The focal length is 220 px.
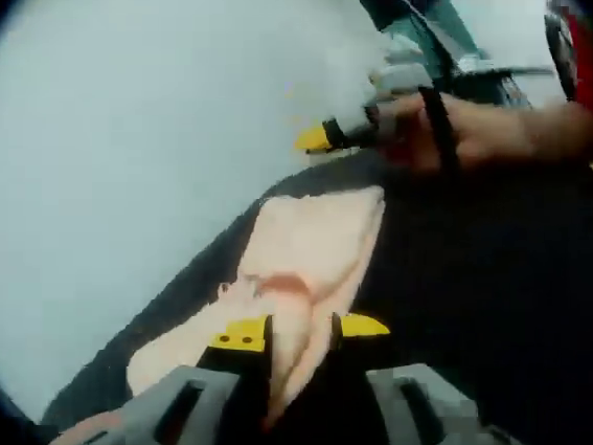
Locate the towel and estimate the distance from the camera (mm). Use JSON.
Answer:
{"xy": [314, 239], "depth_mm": 229}

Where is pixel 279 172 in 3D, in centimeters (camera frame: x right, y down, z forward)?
(-5.7, -17.1, 74.4)

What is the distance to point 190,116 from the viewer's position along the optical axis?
50.8 centimetres

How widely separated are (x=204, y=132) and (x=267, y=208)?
0.38 m

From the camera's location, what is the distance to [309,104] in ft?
2.89

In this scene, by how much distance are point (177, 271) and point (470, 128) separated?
0.60 meters

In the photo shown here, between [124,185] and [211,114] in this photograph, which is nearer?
[124,185]

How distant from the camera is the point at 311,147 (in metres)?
0.26

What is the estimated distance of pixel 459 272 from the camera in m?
0.12

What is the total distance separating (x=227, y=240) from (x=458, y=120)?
473mm

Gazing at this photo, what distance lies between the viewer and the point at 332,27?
3.614ft

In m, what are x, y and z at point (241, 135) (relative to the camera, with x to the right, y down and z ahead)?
(-0.171, -0.266, 0.632)

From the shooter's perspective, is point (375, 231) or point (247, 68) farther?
point (247, 68)

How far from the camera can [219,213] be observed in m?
0.57

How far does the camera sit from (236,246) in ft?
1.35

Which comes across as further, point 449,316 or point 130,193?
point 130,193

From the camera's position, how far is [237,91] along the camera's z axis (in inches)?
24.45

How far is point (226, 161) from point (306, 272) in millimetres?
507
